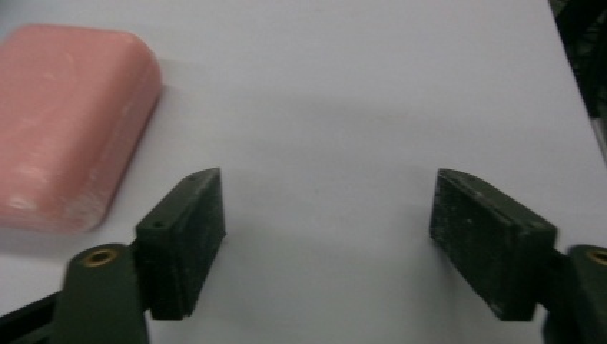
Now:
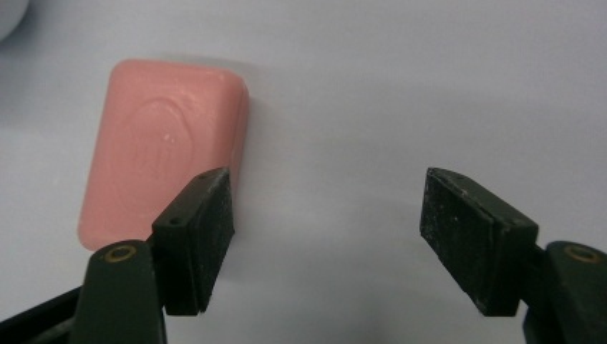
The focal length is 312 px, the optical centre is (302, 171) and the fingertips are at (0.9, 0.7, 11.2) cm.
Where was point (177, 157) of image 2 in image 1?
[53, 95]
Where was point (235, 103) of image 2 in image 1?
[139, 61]
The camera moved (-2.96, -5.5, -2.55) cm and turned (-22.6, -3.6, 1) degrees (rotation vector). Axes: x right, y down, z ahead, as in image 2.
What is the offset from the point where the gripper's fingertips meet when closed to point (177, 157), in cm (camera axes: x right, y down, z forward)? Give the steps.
In image 1: (53, 95)
Lens distortion: small
Without the rotation = (53, 95) rotated by (22.6, 3.6, -1) degrees = (37, -44)
Disparity in y = -44 - 157 = -201 px
Pixels from centre = -44 - 171 = -215 px
Depth = (focal length * move down - pixels from centre * move ahead) / disparity = (312 * (-5.5) - (-215) * (-2.55)) / (-201) = (-1716 - 548.25) / (-201) = -2264.25 / (-201) = 11.3 cm
Right of the camera = (x - centre x) * depth / focal length = (177 - 302) * 11.3 / 312 = -4.5 cm
Down from the camera = (y - centre y) * depth / focal length = (157 - 171) * 11.3 / 312 = -0.5 cm
Offset = (right, down, depth) - fingertips = (-4.5, -0.5, 11.3) - (0.9, 0.7, 11.2) = (-5.4, -1.2, 0.1) cm
Would closing now pinch that exact spot? no
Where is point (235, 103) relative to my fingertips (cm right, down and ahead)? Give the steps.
In image 1: (139, 61)
Lens distortion: small
Without the rotation = (139, 61) rotated by (22.6, 3.6, -1) degrees = (122, -98)
Disparity in y = -98 - 103 = -201 px
Pixels from centre = -98 - 171 = -269 px
Depth = (focal length * move down - pixels from centre * move ahead) / disparity = (312 * (-5.5) - (-269) * (-2.55)) / (-201) = (-1716 - 685.95) / (-201) = -2401.95 / (-201) = 11.9 cm
Right of the camera = (x - centre x) * depth / focal length = (235 - 302) * 11.9 / 312 = -2.6 cm
Down from the camera = (y - centre y) * depth / focal length = (103 - 171) * 11.9 / 312 = -2.6 cm
Offset = (right, down, depth) - fingertips = (-2.6, -2.6, 11.9) - (0.9, 0.7, 11.2) = (-3.5, -3.3, 0.7) cm
Would closing now pinch that exact spot? no
